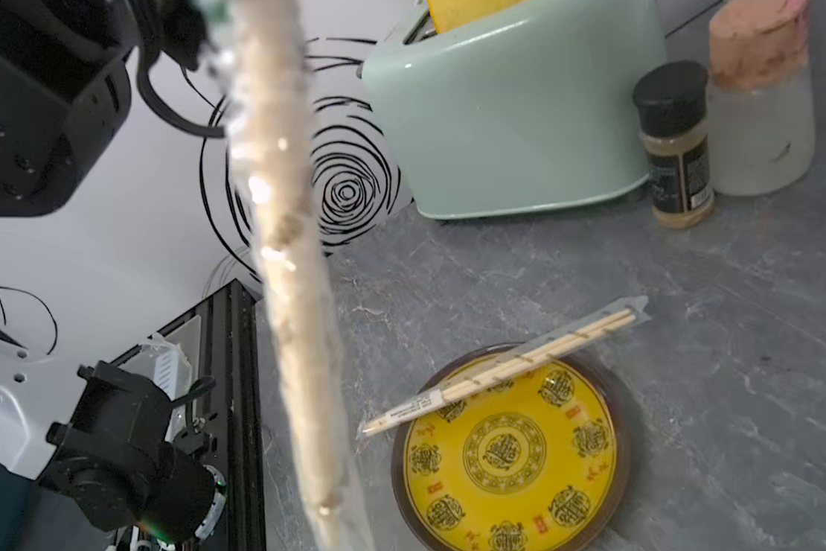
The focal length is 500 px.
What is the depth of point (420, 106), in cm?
41.0
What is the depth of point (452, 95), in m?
0.389
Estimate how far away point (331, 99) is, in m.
0.565
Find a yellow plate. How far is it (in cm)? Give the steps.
Position in the image: (511, 466)
Edges: (408, 524), (625, 432)
Size in the image = √((625 - 408)² + (524 - 432)²) = 236 px
True size ≈ 14.1 cm
Depth = focal length × true size / size in the image = 500 × 14.1 / 236 = 29.9 cm
